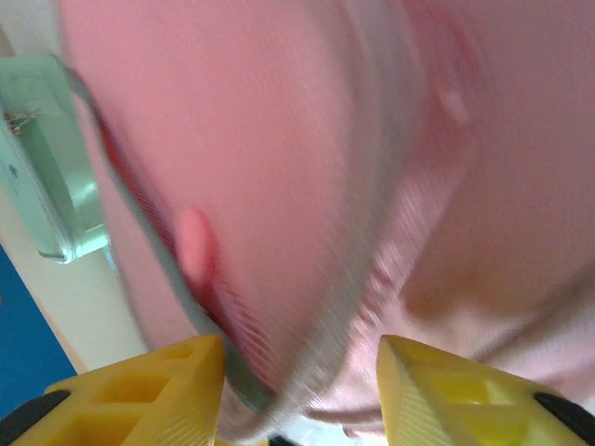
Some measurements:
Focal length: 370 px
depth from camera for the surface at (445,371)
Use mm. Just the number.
72
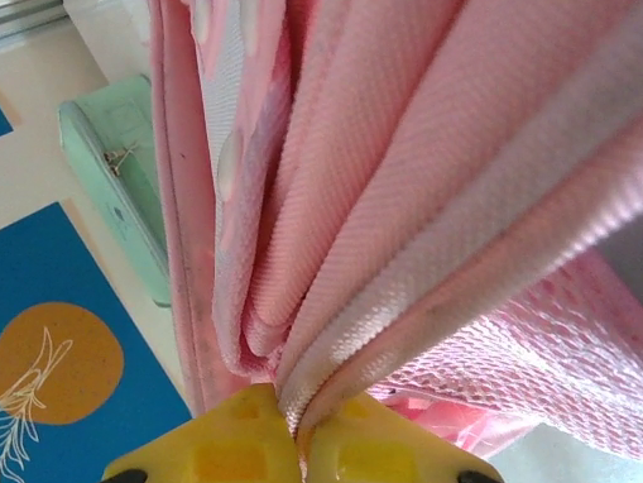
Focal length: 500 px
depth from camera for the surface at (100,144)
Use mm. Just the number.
470
